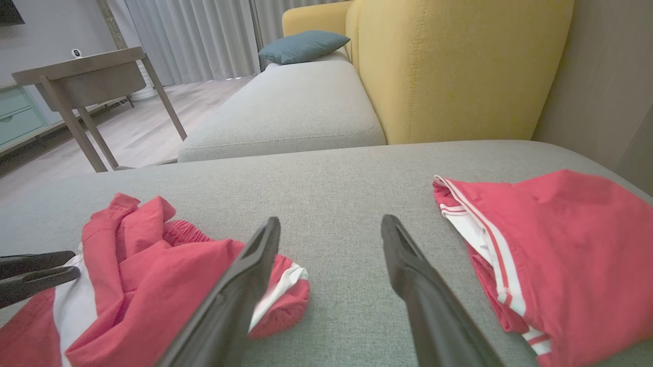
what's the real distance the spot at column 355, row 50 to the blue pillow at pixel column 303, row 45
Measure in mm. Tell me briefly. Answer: Approximately 323 millimetres.
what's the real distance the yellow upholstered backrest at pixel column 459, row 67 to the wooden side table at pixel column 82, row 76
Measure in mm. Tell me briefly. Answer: Approximately 1194 millimetres.
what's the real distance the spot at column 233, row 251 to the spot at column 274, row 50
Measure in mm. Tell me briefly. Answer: Approximately 1739 millimetres.
